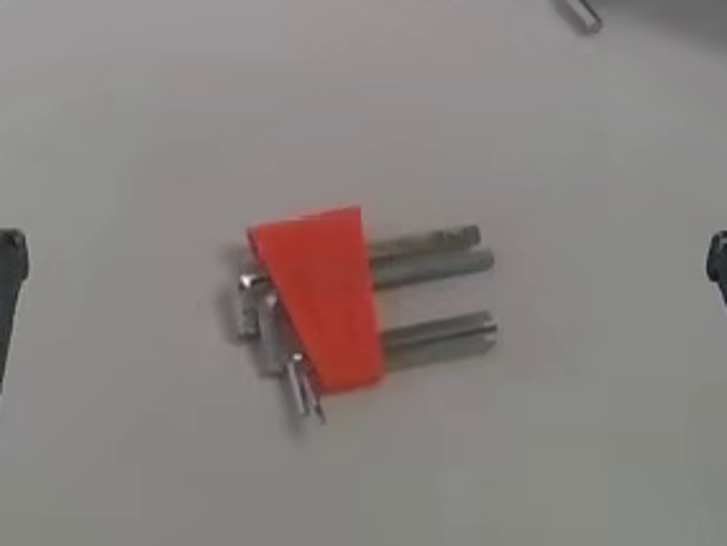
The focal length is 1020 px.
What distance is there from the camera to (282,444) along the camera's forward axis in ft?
0.752

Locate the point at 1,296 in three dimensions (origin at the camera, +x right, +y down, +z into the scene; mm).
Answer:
(-35, 2, 96)

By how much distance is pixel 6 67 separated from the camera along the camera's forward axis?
0.303m

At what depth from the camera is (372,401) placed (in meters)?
0.238

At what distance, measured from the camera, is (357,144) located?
288mm

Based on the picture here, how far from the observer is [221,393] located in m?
0.236

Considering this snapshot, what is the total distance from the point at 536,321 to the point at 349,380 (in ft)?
0.163

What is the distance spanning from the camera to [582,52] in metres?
0.319

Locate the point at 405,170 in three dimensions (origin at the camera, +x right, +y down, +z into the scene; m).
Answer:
(0.011, -0.028, 0.283)

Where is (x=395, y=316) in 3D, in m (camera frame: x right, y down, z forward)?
(0.007, 0.010, 0.252)

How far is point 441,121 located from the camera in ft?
0.970

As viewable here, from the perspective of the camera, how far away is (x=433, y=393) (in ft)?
0.788

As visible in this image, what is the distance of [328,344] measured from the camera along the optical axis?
24.1 centimetres

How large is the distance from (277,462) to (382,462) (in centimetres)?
2.3

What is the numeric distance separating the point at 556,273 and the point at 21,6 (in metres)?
0.192
